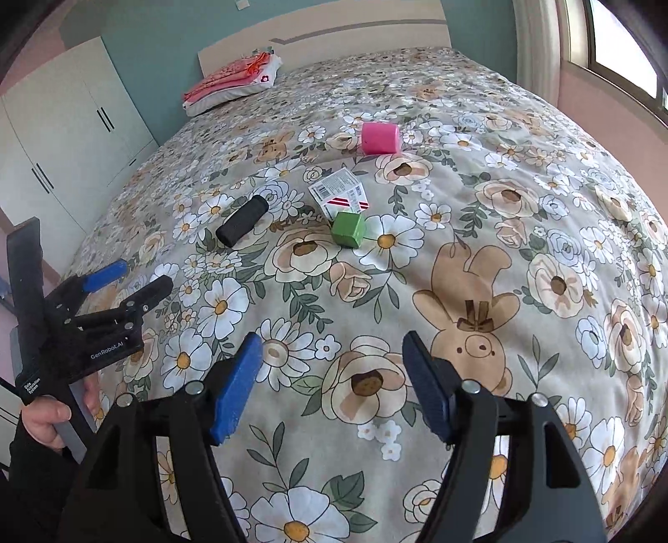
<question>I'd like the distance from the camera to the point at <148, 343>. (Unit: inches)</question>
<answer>10.8 in</answer>
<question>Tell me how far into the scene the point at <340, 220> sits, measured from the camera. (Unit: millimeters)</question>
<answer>284 mm</answer>
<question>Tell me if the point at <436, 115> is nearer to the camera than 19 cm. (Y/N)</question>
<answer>N</answer>
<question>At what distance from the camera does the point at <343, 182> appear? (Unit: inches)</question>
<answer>11.4 in</answer>
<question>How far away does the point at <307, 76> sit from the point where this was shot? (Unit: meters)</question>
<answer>1.102 m</answer>
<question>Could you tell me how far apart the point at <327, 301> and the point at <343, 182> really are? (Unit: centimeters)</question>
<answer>14.1 cm</answer>
